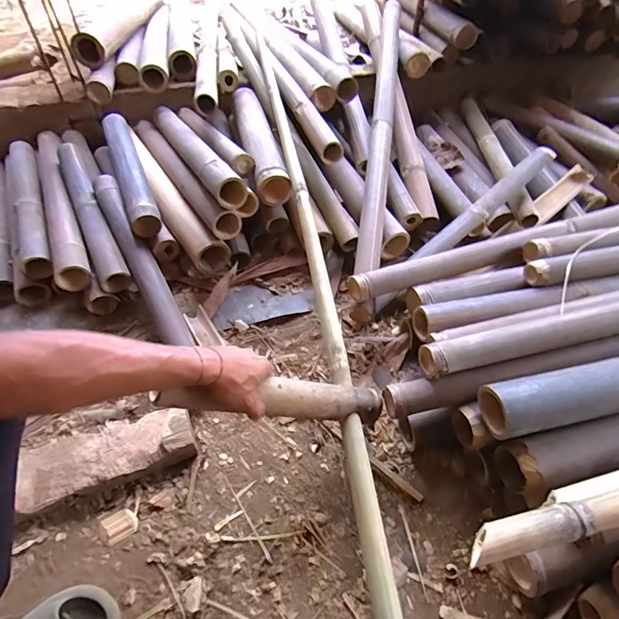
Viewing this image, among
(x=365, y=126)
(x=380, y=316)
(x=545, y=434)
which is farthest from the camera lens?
(x=365, y=126)

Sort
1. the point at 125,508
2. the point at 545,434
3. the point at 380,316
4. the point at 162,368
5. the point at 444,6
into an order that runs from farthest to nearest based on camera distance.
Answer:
the point at 444,6, the point at 380,316, the point at 125,508, the point at 545,434, the point at 162,368

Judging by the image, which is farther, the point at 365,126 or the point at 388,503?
the point at 365,126

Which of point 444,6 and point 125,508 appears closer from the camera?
point 125,508

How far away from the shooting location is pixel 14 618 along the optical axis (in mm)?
551

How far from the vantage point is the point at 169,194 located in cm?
92.2

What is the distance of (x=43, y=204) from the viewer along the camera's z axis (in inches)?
37.43

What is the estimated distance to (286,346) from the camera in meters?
0.846

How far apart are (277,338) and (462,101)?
3.577ft

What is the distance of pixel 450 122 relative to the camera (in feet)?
4.478

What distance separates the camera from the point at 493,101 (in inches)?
56.49

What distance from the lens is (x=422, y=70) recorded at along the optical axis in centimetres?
120.8

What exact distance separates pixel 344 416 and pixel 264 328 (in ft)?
1.027

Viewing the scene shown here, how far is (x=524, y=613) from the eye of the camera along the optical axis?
0.551m

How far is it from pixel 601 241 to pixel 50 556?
1107mm

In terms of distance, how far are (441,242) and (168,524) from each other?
764mm

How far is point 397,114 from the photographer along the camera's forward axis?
109.4 cm

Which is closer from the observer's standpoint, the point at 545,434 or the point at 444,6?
the point at 545,434

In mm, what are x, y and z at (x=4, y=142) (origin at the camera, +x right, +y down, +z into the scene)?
(-889, -487, 1194)

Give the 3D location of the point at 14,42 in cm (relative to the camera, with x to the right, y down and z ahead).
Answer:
(-120.0, -108.9, 166.9)

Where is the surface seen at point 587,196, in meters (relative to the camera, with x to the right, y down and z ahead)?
(0.732, -0.297, 1.080)

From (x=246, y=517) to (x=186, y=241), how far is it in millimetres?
544

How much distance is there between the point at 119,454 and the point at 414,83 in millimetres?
1331
